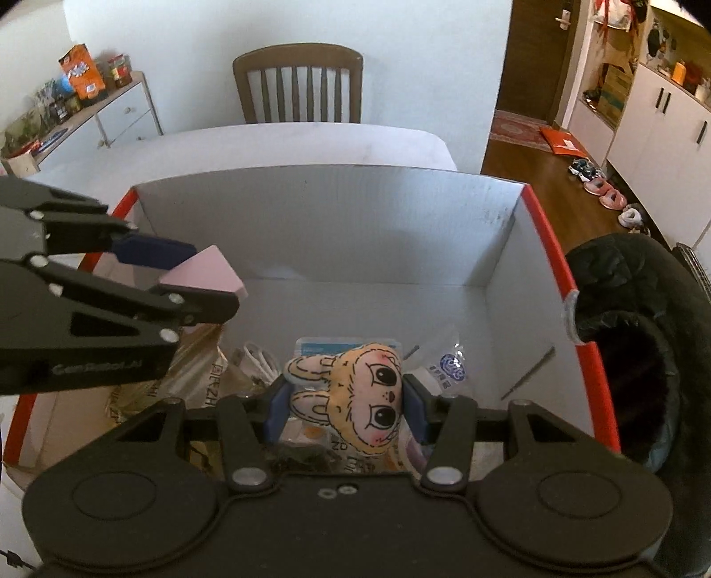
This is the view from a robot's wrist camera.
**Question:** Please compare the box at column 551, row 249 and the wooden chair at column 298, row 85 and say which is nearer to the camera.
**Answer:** box

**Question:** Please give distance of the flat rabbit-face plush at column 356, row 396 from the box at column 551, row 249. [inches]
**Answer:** 5.0

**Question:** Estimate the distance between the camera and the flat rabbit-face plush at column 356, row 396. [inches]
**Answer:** 5.0

